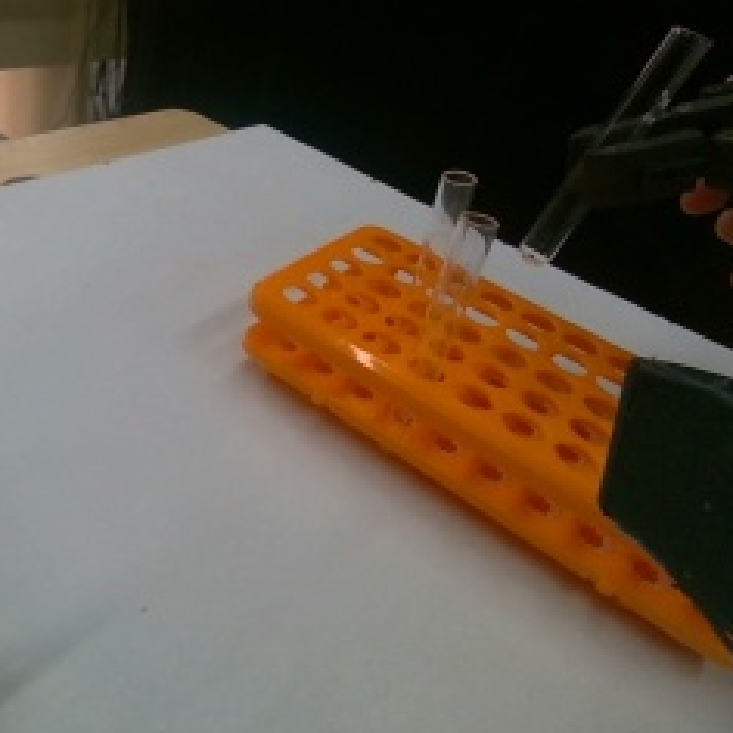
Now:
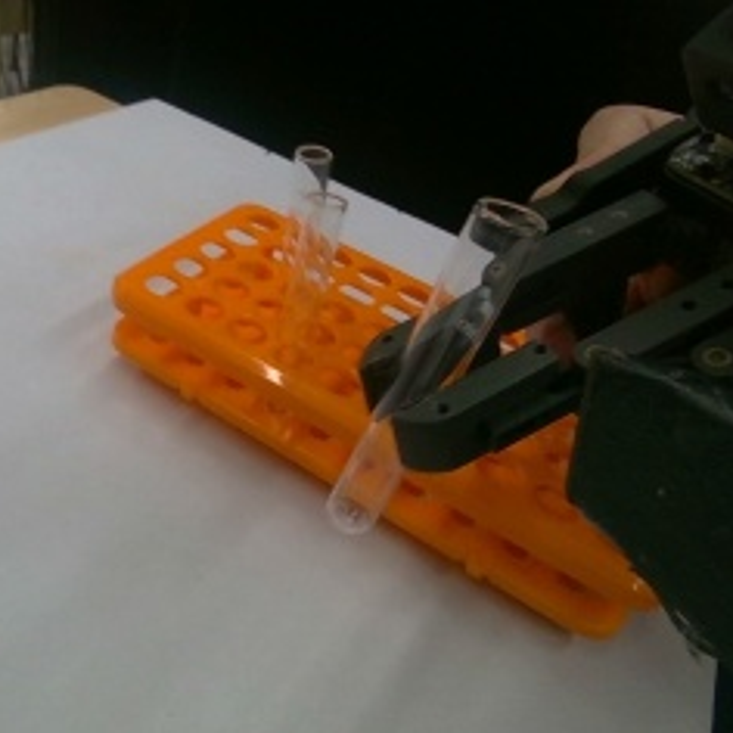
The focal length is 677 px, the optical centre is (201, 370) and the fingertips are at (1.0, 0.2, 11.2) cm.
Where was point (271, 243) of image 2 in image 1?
[396, 264]
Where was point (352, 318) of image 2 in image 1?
[478, 338]
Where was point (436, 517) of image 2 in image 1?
[564, 532]
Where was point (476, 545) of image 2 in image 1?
[605, 562]
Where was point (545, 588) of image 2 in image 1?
[674, 609]
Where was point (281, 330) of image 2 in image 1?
[413, 344]
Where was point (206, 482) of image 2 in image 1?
[333, 484]
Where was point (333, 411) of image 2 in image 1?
[466, 423]
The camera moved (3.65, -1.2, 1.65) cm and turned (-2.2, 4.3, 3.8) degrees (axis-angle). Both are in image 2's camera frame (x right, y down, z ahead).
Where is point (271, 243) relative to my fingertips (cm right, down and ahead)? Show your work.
In image 1: (396, 264)
Lens distortion: small
Without the rotation = (396, 264) rotated by (2.2, -4.3, -3.8) degrees = (335, 228)
Disparity in x = 335 - 271 = 64 px
Pixels from centre = 335 - 201 = 134 px
Depth = (focal length × move right - pixels from centre × move ahead) / disparity = (677 × 3.65 - 134 × 1.65) / 64 = (2471.05 - 221.1) / 64 = 2249.95 / 64 = 35.2 cm
Right of the camera = (x - centre x) × depth / focal length = (271 - 201) × 35.2 / 677 = 3.6 cm
Down from the camera = (y - centre y) × depth / focal length = (243 - 370) × 35.2 / 677 = -6.6 cm
From the fingertips = (right, down, depth) - fingertips = (3.6, -6.6, 35.2) - (1.0, 0.2, 11.2) = (2.6, -6.8, 24.0) cm
Would closing now pinch that exact spot? no
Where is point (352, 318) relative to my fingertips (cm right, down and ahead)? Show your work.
In image 1: (478, 338)
Lens distortion: small
Without the rotation = (478, 338) rotated by (2.2, -4.3, -3.8) degrees = (418, 297)
Disparity in x = 418 - 352 = 66 px
Pixels from centre = 418 - 201 = 217 px
Depth = (focal length × move right - pixels from centre × move ahead) / disparity = (677 × 3.65 - 217 × 1.65) / 66 = (2471.05 - 358.05) / 66 = 2113 / 66 = 32.0 cm
Right of the camera = (x - centre x) × depth / focal length = (352 - 201) × 32.0 / 677 = 7.1 cm
Down from the camera = (y - centre y) × depth / focal length = (318 - 370) × 32.0 / 677 = -2.5 cm
From the fingertips = (right, down, depth) - fingertips = (7.1, -2.5, 32.0) - (1.0, 0.2, 11.2) = (6.1, -2.7, 20.8) cm
Would closing now pinch that exact spot? no
